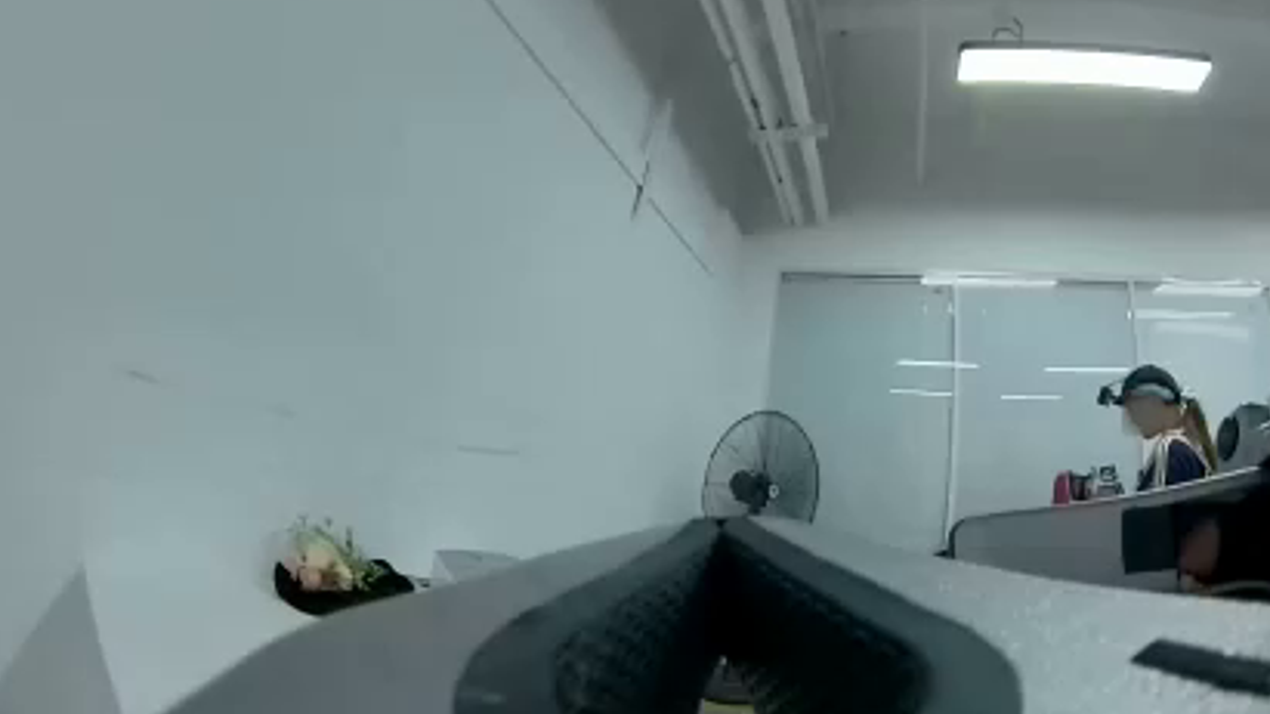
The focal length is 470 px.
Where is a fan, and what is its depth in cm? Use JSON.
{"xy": [761, 471], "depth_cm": 229.5}
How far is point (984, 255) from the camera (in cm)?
264.6
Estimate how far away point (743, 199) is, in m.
3.23
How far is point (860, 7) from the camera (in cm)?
231.4
